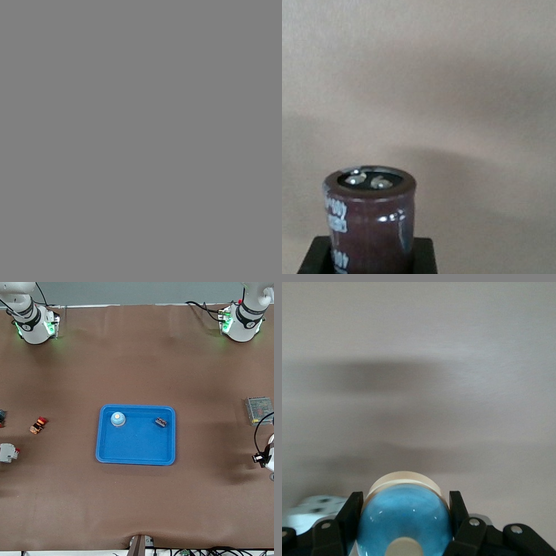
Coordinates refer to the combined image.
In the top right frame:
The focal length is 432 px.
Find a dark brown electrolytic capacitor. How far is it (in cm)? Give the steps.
Pixel: (369, 231)
Edge pixels: (334, 269), (412, 269)
Size in the image = 412 - 334 = 78 px
Actual size ≈ 2.4 cm
Depth = focal length × actual size / size in the image = 432 × 2.4 / 78 = 13.3 cm
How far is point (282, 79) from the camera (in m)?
0.20
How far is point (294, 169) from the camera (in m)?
0.21
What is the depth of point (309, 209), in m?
0.21
